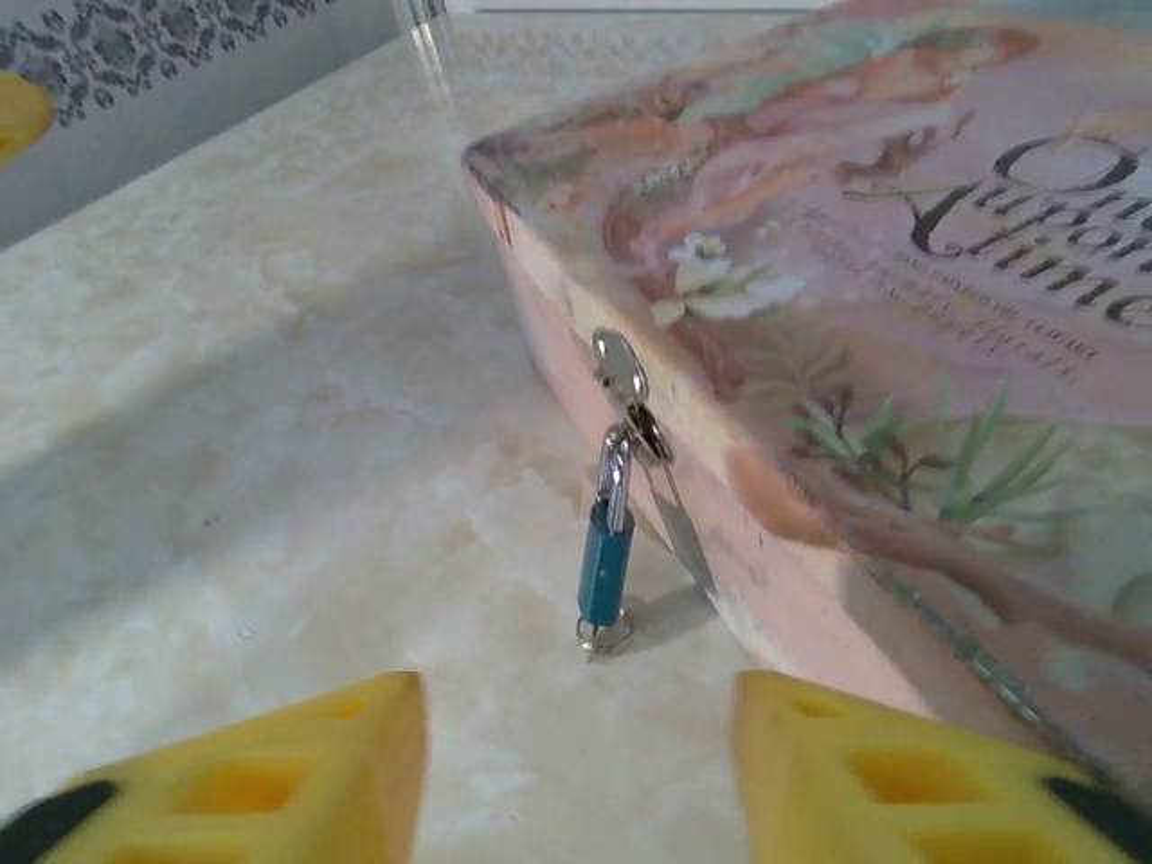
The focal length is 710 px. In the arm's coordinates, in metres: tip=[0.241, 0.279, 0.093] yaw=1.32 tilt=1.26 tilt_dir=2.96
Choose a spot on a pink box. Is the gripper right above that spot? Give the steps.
Pink box: at (846, 216)
Spot straight below the gripper: below the picture
Gap right in the picture ≈ 0.064 m
Gap up in the picture ≈ 0.109 m
Picture right, in the arm's axes = (cos(yaw), sin(yaw)) = (cos(1.32), sin(1.32)) = (0.248, 0.969)
Picture up, in the arm's axes = (-sin(yaw), cos(yaw)) = (-0.969, 0.248)
Move = gap right × picture right + gap up × picture up = 0.064 × (0.248, 0.969) + 0.109 × (-0.969, 0.248) = (-0.090, 0.089) m
Target = tip + move = (0.241, 0.279) + (-0.090, 0.089) = (0.151, 0.368) m
Length of the move = √((-0.090)² + 0.089²) = 0.127 m
Lined up (within 0.02 m)? 0.127 ≥ 0.02, so no
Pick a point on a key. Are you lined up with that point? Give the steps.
Key: at (603, 632)
Spot straight below the gripper: below the picture
Gap right in the picture ≈ -0.010 m
Gap up in the picture ≈ 0.060 m
Picture right, in the arm's axes = (cos(yaw), sin(yaw)) = (cos(1.32), sin(1.32)) = (0.248, 0.969)
Picture up, in the arm's axes = (-sin(yaw), cos(yaw)) = (-0.969, 0.248)
Move = gap right × picture right + gap up × picture up = -0.010 × (0.248, 0.969) + 0.060 × (-0.969, 0.248) = (-0.061, 0.005) m
Target = tip + move = (0.241, 0.279) + (-0.061, 0.005) = (0.180, 0.284) m
Length of the move = √((-0.061)² + 0.005²) = 0.061 m
Lined up (within 0.02 m)? 0.061 ≥ 0.02, so no
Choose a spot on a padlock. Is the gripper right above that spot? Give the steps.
Padlock: at (607, 560)
Spot straight below the gripper: below the picture
Gap right in the picture ≈ -0.003 m
Gap up in the picture ≈ 0.061 m
Picture right, in the arm's axes = (cos(yaw), sin(yaw)) = (cos(1.32), sin(1.32)) = (0.248, 0.969)
Picture up, in the arm's axes = (-sin(yaw), cos(yaw)) = (-0.969, 0.248)
Move = gap right × picture right + gap up × picture up = -0.003 × (0.248, 0.969) + 0.061 × (-0.969, 0.248) = (-0.060, 0.012) m
Target = tip + move = (0.241, 0.279) + (-0.060, 0.012) = (0.181, 0.291) m
Length of the move = √((-0.060)² + 0.012²) = 0.061 m
Lined up (within 0.02 m)? 0.061 ≥ 0.02, so no
